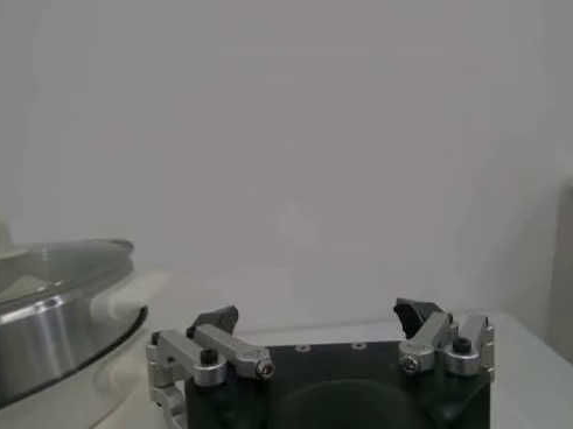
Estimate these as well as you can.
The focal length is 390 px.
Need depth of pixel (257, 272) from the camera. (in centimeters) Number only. 64.9
